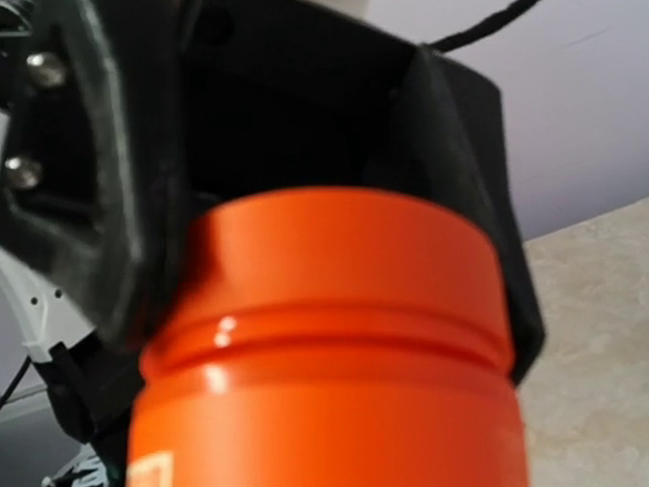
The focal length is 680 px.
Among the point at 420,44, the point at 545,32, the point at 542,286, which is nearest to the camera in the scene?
the point at 420,44

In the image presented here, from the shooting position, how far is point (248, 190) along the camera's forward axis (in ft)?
0.518

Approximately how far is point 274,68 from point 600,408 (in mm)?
410

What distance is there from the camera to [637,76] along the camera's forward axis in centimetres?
69.8

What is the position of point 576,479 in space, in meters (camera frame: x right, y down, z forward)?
(0.163, 0.152, 0.412)

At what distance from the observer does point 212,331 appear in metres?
0.073

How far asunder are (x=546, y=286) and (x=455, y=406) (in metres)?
0.583

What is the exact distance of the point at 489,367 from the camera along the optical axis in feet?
0.256

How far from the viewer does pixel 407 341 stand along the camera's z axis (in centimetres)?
7.2

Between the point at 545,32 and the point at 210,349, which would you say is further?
the point at 545,32

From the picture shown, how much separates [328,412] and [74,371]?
0.445 meters

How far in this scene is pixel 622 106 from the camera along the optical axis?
2.325ft

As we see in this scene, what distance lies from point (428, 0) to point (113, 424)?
484mm

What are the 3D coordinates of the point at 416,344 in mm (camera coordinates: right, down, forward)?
(10, 11, 72)

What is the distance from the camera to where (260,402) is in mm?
66

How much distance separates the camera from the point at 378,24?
65.2 centimetres

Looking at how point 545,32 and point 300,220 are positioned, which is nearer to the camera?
point 300,220

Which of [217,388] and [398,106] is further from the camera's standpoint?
[398,106]

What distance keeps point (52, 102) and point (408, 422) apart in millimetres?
89

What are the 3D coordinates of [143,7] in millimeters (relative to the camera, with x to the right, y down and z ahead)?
(-29, -38, 104)

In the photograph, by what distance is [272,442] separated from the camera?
0.210 feet

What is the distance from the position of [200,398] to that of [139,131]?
0.118ft

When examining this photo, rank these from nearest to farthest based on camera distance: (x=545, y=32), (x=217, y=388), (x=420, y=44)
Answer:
(x=217, y=388)
(x=420, y=44)
(x=545, y=32)
